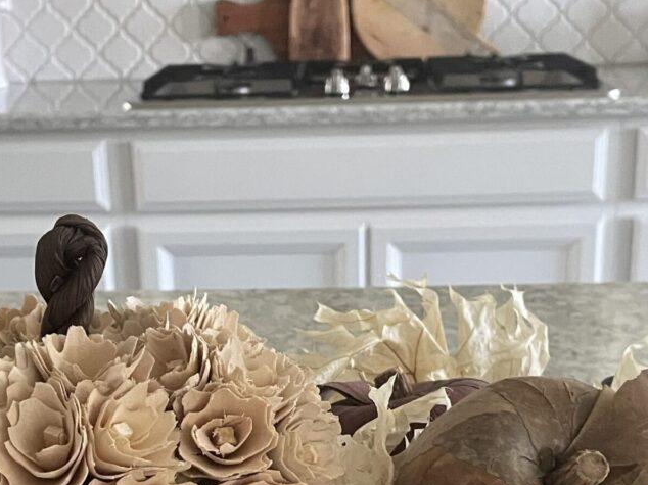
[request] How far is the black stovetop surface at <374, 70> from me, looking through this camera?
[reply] 340.7 cm.
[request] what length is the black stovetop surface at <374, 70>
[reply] 86.8 cm.
